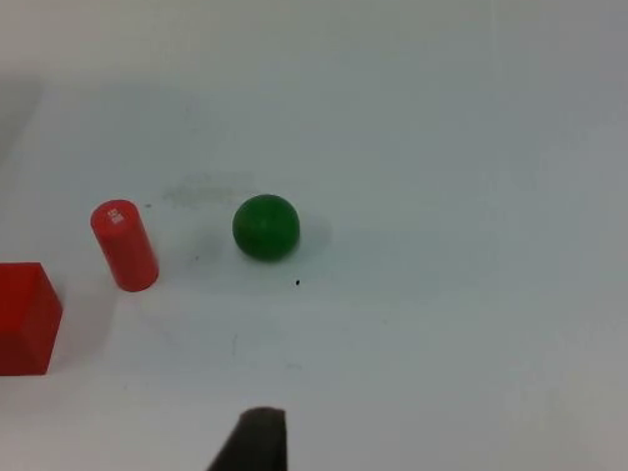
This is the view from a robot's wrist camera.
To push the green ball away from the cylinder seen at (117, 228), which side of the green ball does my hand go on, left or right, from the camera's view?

left

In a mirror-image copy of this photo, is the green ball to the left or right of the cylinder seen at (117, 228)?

left

